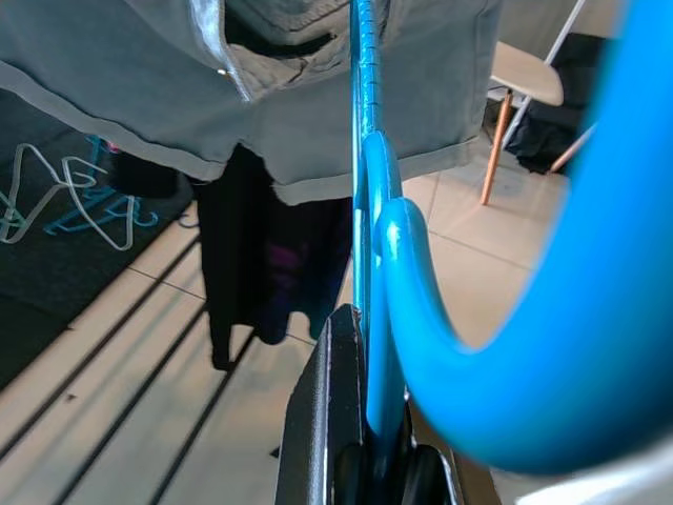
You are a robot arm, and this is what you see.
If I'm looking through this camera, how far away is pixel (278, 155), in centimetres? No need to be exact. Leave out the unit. 37
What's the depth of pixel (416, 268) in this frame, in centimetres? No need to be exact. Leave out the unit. 6
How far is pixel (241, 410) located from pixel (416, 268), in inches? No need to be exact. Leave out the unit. 33
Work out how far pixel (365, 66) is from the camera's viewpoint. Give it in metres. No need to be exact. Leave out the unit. 0.12
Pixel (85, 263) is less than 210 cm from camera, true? yep
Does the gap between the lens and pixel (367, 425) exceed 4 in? nope
